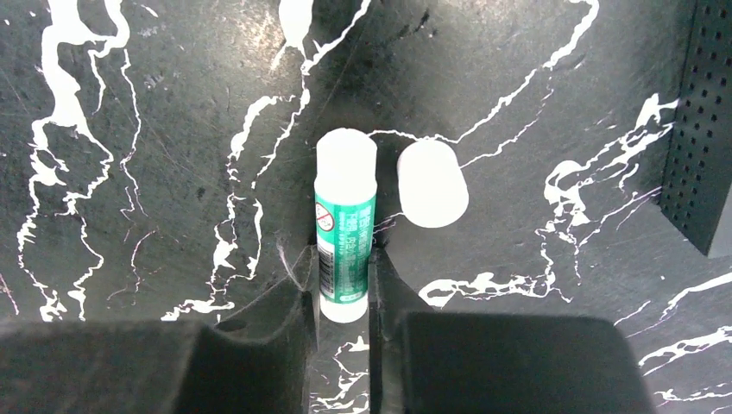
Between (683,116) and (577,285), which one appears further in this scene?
(577,285)

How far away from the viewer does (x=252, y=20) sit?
98mm

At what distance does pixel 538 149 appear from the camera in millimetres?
121

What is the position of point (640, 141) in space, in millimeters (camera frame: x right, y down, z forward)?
(88, -22, 119)

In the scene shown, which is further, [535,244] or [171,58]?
[535,244]

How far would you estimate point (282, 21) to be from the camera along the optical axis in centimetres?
9.8

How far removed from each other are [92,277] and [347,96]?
0.459 ft

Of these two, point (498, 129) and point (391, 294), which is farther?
point (498, 129)

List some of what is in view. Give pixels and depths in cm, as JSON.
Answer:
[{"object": "cap", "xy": [431, 182], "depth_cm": 11.0}, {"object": "glue stick", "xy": [345, 234], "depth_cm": 11.9}]

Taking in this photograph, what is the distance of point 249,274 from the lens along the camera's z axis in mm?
160

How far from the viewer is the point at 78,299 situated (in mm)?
172

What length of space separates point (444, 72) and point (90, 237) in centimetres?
14.7

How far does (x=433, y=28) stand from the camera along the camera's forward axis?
0.099 meters

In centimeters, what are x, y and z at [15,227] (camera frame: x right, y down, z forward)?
(-13.7, 0.6, 14.4)

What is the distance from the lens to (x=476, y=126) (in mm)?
116

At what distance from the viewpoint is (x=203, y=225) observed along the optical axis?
143mm

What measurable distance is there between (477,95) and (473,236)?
0.057 m

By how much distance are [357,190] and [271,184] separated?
0.122ft
